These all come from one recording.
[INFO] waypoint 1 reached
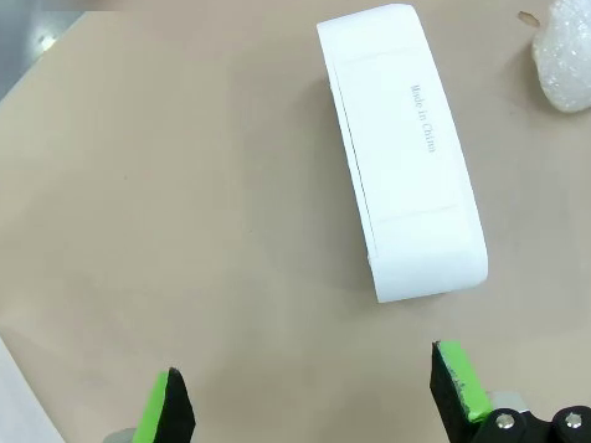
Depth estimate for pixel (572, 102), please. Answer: about 21.0 centimetres
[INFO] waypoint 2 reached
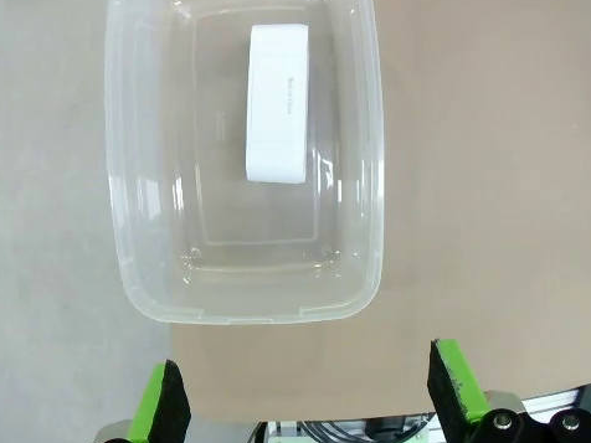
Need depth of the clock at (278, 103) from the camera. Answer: about 35.4 centimetres
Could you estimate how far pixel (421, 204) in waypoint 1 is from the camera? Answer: about 17.2 centimetres
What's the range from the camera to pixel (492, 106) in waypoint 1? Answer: about 24.2 centimetres
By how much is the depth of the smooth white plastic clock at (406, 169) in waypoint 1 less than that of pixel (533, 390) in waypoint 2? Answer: 28.2 centimetres
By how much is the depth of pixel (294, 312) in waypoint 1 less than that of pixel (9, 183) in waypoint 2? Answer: 104.5 centimetres
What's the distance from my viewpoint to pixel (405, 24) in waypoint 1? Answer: about 18.5 centimetres
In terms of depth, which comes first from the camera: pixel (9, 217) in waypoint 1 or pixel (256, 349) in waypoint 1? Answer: pixel (256, 349) in waypoint 1
